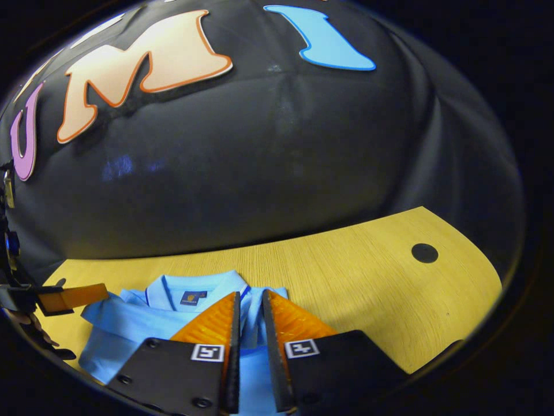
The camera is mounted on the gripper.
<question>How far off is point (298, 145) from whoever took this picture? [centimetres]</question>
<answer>Roughly 27.1 centimetres from the viewpoint.</answer>
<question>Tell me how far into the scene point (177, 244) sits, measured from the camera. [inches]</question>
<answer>It's 11.9 inches away.</answer>
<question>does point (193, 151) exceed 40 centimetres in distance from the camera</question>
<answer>nope</answer>
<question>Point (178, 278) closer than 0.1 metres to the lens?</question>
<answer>nope</answer>
